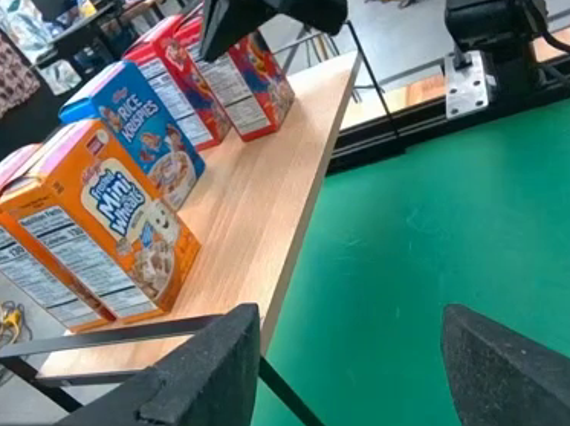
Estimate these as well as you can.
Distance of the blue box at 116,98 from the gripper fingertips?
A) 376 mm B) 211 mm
A
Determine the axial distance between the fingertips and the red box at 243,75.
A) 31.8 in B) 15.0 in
B
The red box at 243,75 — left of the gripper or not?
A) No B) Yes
B
